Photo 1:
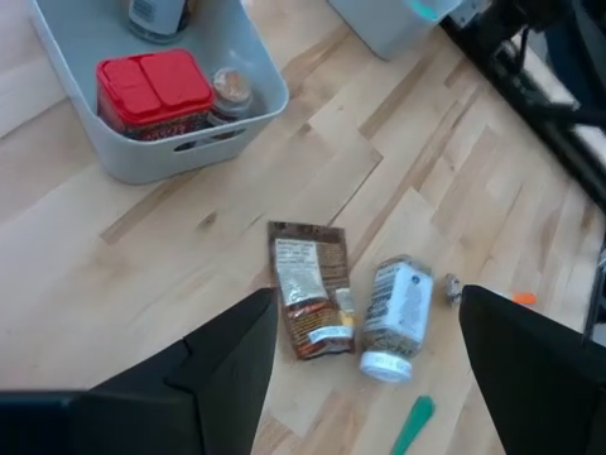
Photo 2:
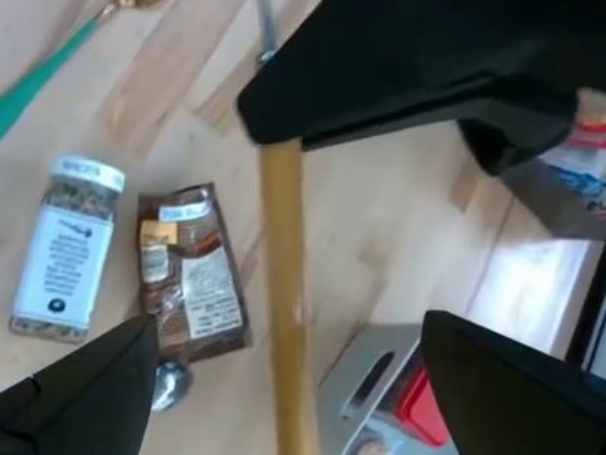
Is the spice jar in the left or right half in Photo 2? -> Left
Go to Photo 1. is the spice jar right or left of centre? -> Right
